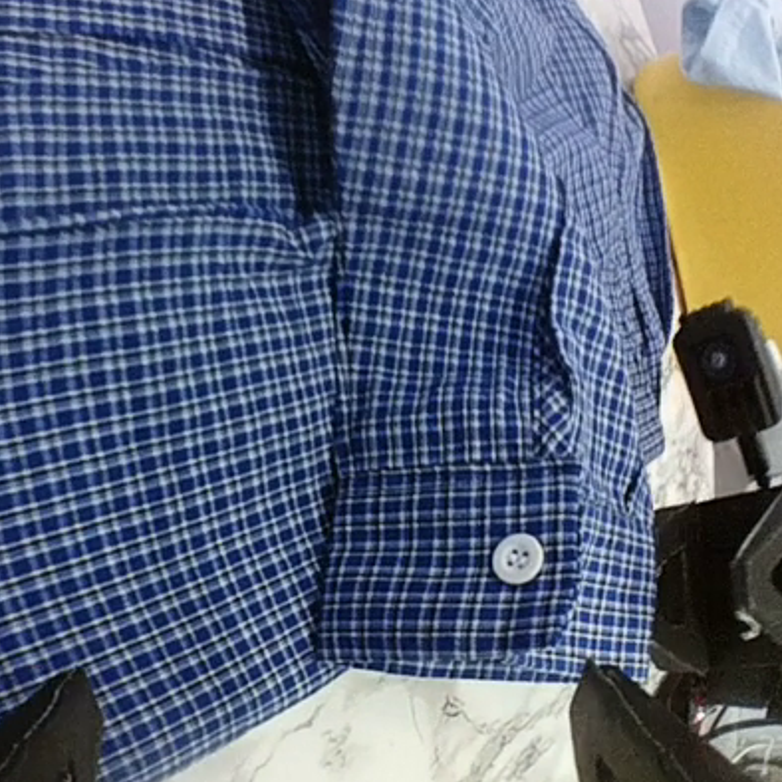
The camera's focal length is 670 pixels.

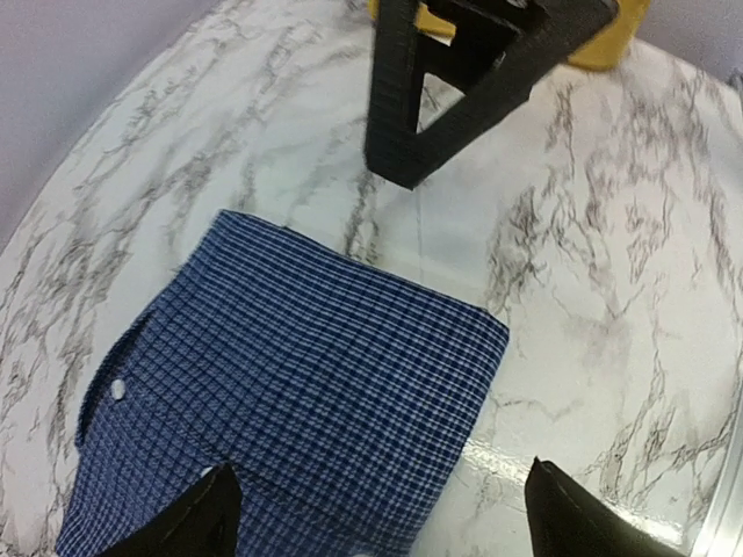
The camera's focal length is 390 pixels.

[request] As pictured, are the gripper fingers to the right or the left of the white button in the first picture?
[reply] Left.
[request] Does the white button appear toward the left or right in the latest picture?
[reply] Left.
